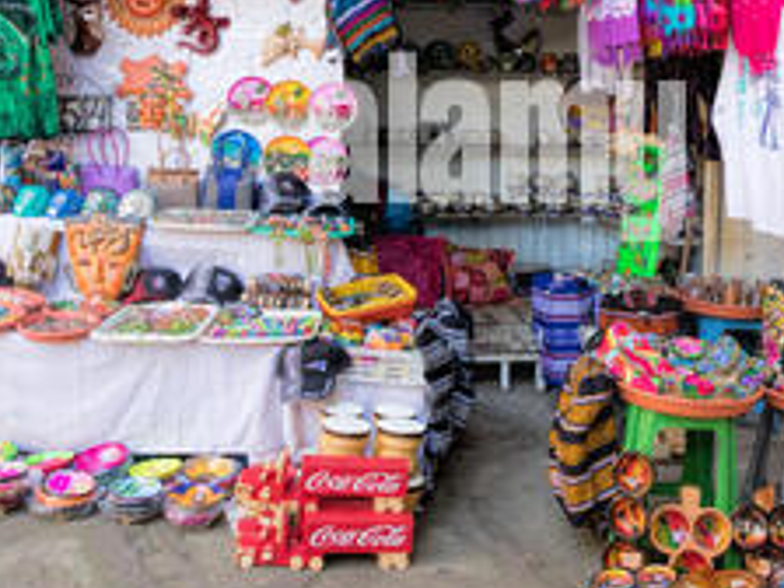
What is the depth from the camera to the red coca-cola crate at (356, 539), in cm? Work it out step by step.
Edge pixels: (298, 534), (414, 536)
Physical span parallel to the image plane ≈ 37.4 cm
Span in pixels = √((414 − 298)² + (536 − 534)²) = 116 px
Focal length ≈ 900 px
Depth = focal length × physical span / span in pixels = 900 × 37.4 / 116 = 290.2 cm
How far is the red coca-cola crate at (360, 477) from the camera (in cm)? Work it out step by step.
Edge pixels: (296, 476), (410, 481)
Physical span parallel to the image plane ≈ 36.6 cm
Span in pixels = √((410 − 296)² + (481 − 476)²) = 114 px
Depth = focal length × physical span / span in pixels = 900 × 36.6 / 114 = 288.9 cm
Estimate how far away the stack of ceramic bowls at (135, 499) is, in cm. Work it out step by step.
Edge pixels: (100, 500), (163, 500)
Physical span parallel to the image plane ≈ 22.2 cm
Span in pixels = 163 − 100 = 63 px
Depth = focal length × physical span / span in pixels = 900 × 22.2 / 63 = 317.1 cm
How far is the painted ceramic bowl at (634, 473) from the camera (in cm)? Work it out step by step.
Edge pixels: (634, 452), (634, 499)
Physical span parallel to the image plane ≈ 15.3 cm
Span in pixels = 499 − 452 = 47 px
Depth = focal length × physical span / span in pixels = 900 × 15.3 / 47 = 293.0 cm
